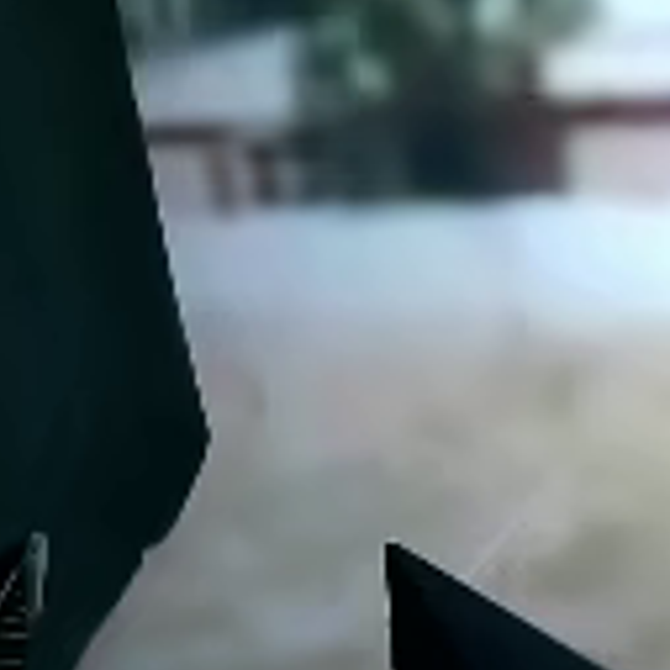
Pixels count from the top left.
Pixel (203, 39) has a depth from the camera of 29.3 centimeters.
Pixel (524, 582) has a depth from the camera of 29.9 centimeters.
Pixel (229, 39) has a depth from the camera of 29.1 centimeters.
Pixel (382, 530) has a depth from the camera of 31.2 centimeters.
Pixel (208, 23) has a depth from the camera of 29.2 centimeters.
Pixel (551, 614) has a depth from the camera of 29.8 centimeters.
